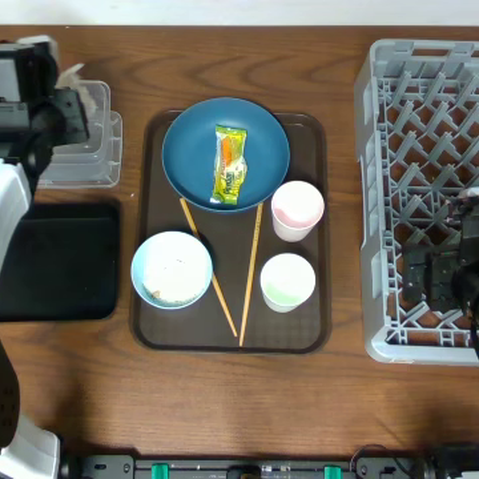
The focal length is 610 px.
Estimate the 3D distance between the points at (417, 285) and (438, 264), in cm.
4.2
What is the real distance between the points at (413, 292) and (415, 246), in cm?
5.4
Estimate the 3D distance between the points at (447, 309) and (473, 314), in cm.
5.9
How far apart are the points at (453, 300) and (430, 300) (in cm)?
2.5
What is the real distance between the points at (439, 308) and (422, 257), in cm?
5.8
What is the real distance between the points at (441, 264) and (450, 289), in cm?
3.3
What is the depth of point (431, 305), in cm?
65.2
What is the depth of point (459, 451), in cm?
69.8
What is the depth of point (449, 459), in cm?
68.6
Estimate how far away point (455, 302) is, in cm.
65.1
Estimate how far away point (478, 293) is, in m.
0.59
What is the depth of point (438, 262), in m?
0.63
